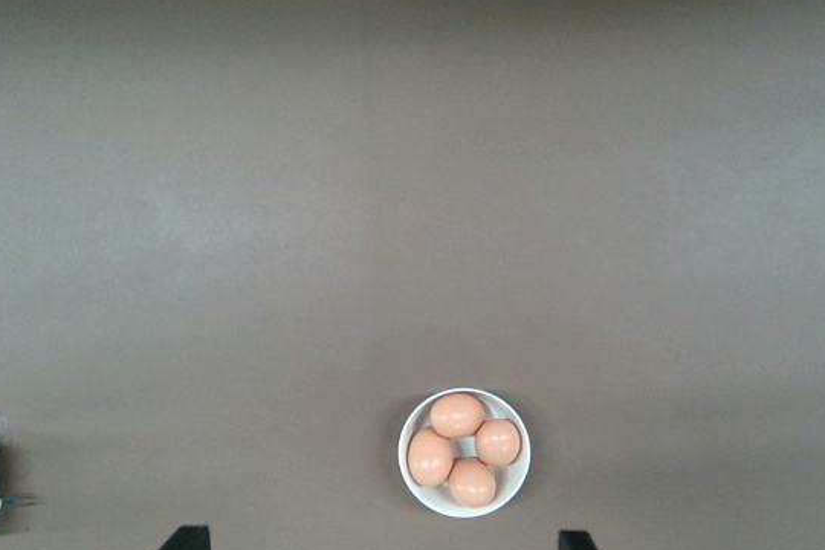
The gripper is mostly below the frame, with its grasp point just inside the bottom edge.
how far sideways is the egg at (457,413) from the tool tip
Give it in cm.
Close to 4.0 cm to the right.
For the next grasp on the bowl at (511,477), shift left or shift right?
The answer is right.
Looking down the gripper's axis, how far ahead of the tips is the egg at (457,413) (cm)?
Estimated 36.6 cm.
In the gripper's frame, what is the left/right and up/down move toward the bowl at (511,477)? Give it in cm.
Go 9.1 cm to the right and 12.3 cm down.
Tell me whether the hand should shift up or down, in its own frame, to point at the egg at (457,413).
In the gripper's own frame, the vertical direction toward the egg at (457,413) is down.
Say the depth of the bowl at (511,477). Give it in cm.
Looks like 54.9 cm.
